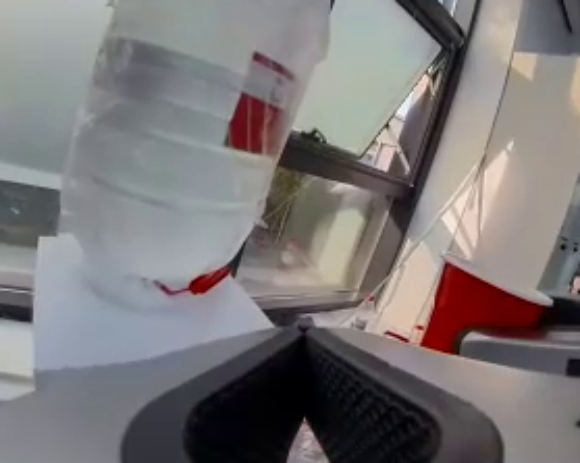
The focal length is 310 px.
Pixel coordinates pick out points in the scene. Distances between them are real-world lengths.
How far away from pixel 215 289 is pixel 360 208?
1271mm

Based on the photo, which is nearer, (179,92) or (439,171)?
(179,92)

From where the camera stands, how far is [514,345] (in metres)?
0.13

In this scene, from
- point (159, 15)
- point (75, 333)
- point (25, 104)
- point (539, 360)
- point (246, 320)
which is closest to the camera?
point (539, 360)

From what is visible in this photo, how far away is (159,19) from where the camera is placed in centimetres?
23.3

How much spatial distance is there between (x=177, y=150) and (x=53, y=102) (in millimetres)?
684

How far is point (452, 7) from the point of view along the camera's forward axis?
4.219 feet

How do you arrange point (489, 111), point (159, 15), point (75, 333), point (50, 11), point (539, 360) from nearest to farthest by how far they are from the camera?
point (539, 360), point (159, 15), point (75, 333), point (50, 11), point (489, 111)

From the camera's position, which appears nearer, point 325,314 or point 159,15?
point 159,15

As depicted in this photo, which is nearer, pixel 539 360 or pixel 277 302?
pixel 539 360

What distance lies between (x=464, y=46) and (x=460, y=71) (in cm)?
14.2

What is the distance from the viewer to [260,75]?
285 millimetres

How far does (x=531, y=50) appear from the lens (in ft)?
4.03

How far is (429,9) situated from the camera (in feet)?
3.53

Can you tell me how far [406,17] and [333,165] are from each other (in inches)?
29.91

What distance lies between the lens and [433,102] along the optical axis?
138.1 centimetres

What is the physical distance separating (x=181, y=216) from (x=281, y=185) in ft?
3.16

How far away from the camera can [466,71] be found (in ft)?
4.23

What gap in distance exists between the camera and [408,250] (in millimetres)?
1522

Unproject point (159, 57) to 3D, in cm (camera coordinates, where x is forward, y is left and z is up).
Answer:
(24.3, 12.1, 15.2)

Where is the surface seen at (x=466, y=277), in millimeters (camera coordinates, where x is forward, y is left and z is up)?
(161, -97, -28)

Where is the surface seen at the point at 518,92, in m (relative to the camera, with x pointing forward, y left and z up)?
(1.103, -1.028, 0.591)

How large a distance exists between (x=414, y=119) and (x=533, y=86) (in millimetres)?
599
